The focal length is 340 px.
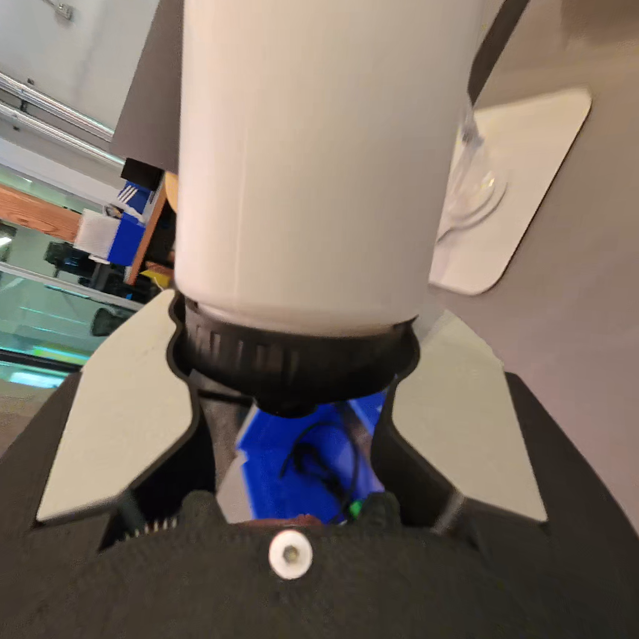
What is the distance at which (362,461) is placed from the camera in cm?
45.0

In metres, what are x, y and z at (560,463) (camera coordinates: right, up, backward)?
(0.045, -0.027, -0.069)

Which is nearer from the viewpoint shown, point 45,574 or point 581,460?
point 45,574

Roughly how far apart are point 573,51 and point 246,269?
50.9 centimetres

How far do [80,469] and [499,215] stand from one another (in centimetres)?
43.9

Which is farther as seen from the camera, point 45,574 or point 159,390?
point 159,390

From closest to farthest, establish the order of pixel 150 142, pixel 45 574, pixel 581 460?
pixel 45 574 < pixel 581 460 < pixel 150 142

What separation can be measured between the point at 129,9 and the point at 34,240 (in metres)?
3.00

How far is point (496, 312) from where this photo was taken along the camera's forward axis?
373 mm

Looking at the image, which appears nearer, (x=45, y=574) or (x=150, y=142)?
(x=45, y=574)

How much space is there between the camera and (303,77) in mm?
63

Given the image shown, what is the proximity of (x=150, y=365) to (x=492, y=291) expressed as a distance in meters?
0.38

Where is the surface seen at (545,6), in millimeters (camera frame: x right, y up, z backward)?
(270, 378, -435)

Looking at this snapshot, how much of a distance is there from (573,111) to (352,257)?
431mm

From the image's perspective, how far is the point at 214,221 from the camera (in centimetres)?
7.3

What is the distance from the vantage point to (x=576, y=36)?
1.281 ft

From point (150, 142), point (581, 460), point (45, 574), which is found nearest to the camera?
point (45, 574)

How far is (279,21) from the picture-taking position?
0.200ft

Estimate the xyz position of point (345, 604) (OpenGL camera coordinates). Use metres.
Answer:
(0.003, -0.037, -0.045)

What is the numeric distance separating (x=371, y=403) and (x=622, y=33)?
1.436 ft

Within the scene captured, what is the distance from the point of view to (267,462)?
0.51m

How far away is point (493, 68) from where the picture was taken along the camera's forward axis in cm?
47.2

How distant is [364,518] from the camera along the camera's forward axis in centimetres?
5.7
